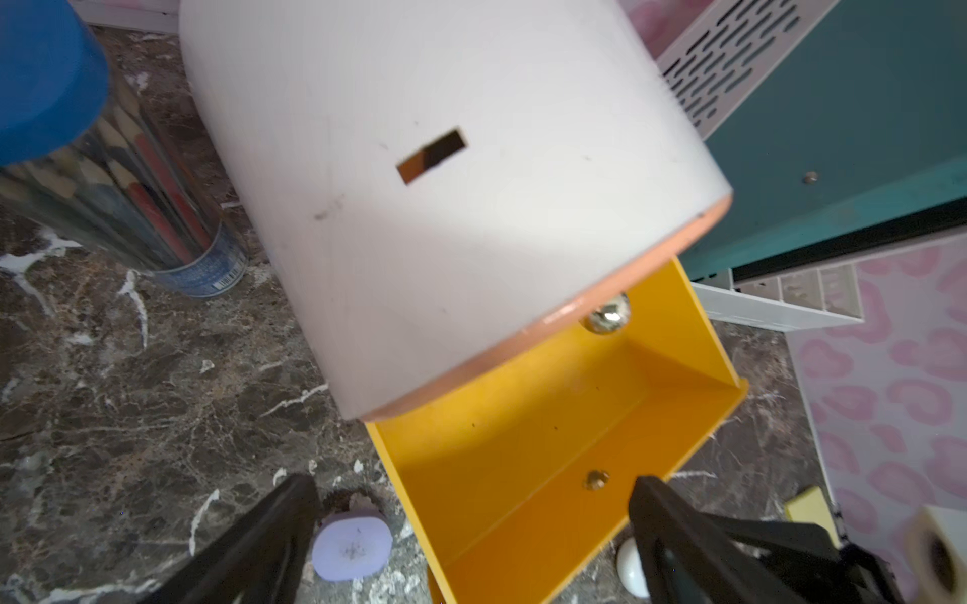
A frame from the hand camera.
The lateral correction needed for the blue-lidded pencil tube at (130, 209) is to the left.
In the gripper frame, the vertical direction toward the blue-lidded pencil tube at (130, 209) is up.
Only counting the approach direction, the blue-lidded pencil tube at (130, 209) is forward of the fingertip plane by 9.5 centimetres.
